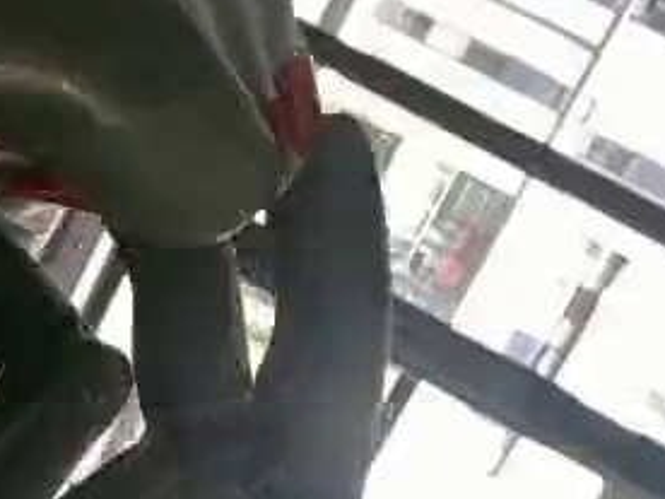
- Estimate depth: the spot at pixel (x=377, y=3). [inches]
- Around 105.4 inches.
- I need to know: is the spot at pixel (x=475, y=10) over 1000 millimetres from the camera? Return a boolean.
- True
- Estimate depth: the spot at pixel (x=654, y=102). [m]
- 2.508 metres.
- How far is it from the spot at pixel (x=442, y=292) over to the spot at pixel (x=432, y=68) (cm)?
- Close to 55.8 centimetres.
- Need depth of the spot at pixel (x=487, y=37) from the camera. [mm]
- The depth is 2607 millimetres.
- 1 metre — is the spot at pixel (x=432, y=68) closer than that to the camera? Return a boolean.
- False
